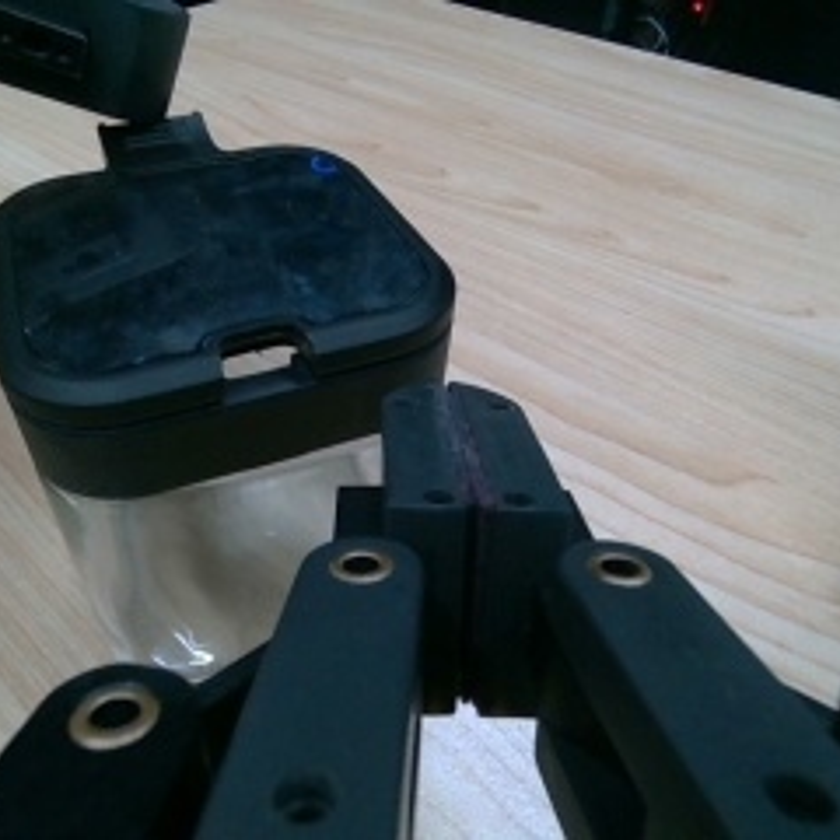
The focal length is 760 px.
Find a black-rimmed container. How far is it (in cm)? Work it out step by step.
Location: (187, 264)
Opposite edges: (37, 460), (445, 266)
Size in pixels = sqrt((445 - 37)**2 + (460 - 266)**2) = 452 px
Real size ~ 7.2 cm
Distance from the camera = focal length * real size / size in pixels = 760 * 7.2 / 452 = 12.1 cm
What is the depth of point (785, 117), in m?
0.413
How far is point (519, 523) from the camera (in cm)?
6.9
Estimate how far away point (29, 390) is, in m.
0.107
